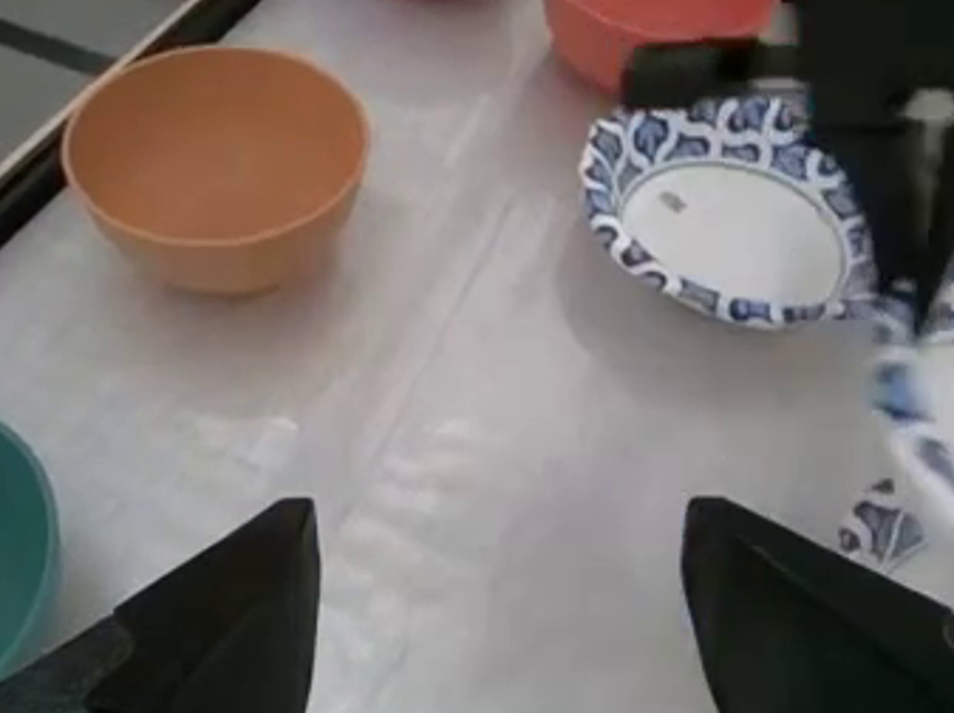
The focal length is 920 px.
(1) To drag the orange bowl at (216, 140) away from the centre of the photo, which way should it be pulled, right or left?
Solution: Left.
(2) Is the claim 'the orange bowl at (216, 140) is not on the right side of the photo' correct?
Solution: Yes.
